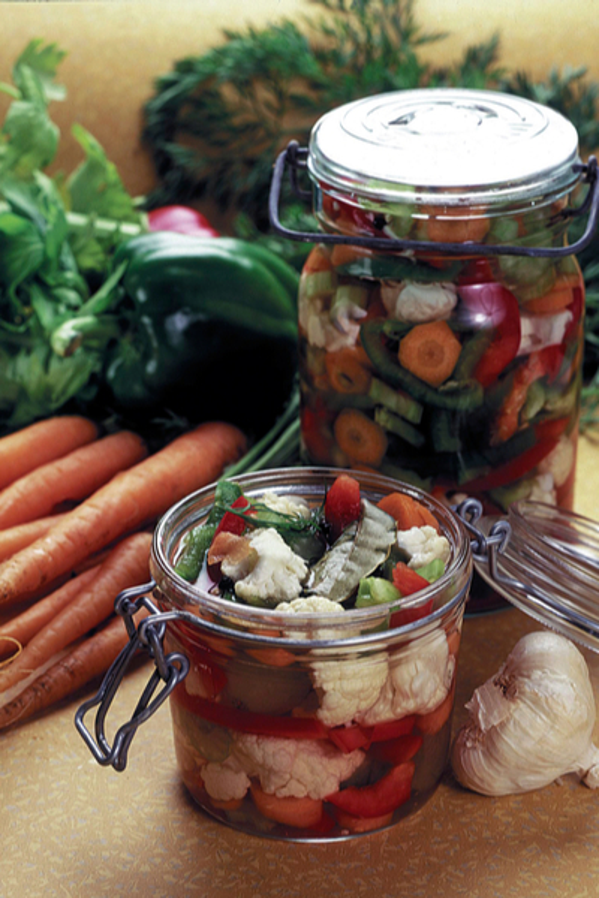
Input: how far the cauliflower floret at (x=295, y=765) from the metal jar lid at (x=445, y=148)
Output: 24.4 centimeters.
Input: Tell me which of the cauliflower floret at (x=295, y=765) and the metal jar lid at (x=445, y=148) is more distant from the lens.
Output: The metal jar lid.
Input: Is the camera closer to the partial jar with clamp at (x=445, y=295) than to the red bell pepper piece at (x=250, y=719)? Yes or no?
Output: No.
